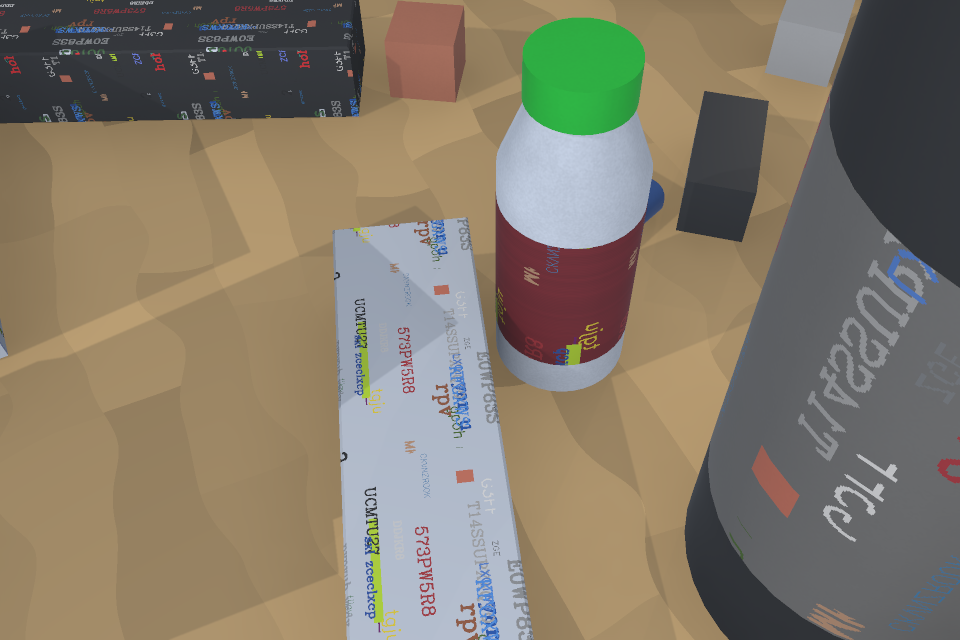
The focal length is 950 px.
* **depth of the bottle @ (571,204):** 0.246 m
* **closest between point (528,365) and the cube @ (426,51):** Point (528,365)
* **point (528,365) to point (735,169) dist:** 0.107 m
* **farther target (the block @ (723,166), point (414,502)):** The block @ (723,166)
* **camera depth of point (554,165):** 0.242 m
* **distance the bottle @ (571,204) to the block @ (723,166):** 0.116 m
